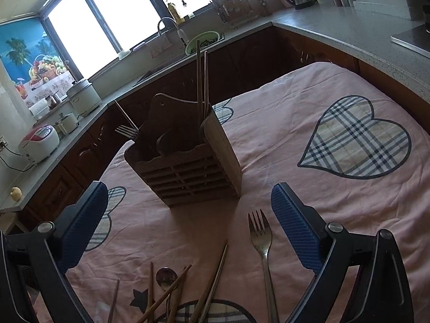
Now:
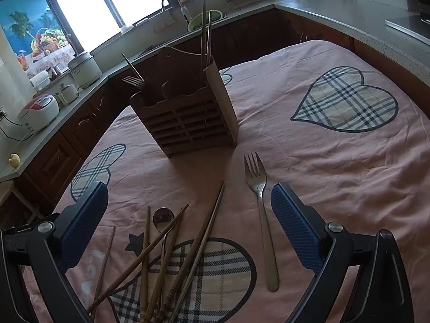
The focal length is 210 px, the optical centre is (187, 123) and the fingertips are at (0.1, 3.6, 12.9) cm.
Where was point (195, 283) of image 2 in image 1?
out of view
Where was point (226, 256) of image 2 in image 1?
[230, 317]
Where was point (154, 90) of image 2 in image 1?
[149, 142]
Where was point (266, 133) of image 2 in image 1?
[271, 183]
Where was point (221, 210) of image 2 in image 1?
[225, 270]
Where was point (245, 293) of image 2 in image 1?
out of view
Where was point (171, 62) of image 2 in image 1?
[166, 111]
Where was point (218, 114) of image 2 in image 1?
[219, 170]
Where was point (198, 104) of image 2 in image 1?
[197, 161]
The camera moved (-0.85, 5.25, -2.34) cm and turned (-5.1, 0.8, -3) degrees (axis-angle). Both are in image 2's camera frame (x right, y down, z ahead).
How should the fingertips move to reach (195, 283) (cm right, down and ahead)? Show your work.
Match in image 1: out of view, so can't triangulate
Estimated depth ≈ 17.3 cm
Right of the camera ≈ 0.8 cm
Down from the camera ≈ 16.8 cm
Offset = (right, down, depth) - fingertips = (0.8, 16.8, 17.3) - (0.1, 3.6, 12.9) = (0.7, 13.2, 4.4) cm
Between the fingers? no
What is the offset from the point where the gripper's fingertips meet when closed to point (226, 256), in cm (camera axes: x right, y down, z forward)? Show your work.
Match in image 1: (230, 317)
Lens distortion: too large to triangulate
Estimated depth ≈ 18.7 cm
Right of the camera ≈ 4.0 cm
Down from the camera ≈ 14.0 cm
Offset = (right, down, depth) - fingertips = (4.0, 14.0, 18.7) - (0.1, 3.6, 12.9) = (3.9, 10.4, 5.8) cm
Between the fingers? no
